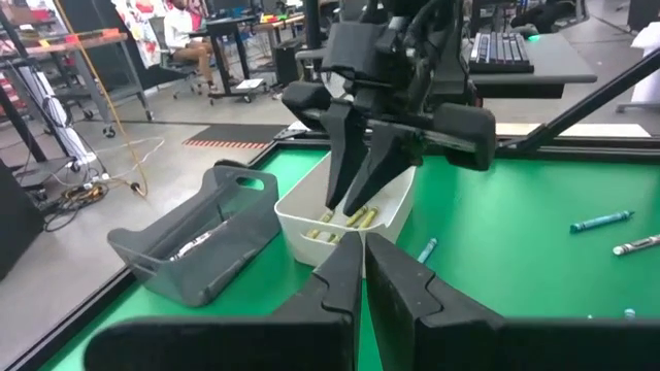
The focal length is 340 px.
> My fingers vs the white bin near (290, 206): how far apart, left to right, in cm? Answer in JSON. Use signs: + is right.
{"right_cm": -6.7}
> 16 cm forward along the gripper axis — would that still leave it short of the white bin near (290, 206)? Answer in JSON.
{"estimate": true}
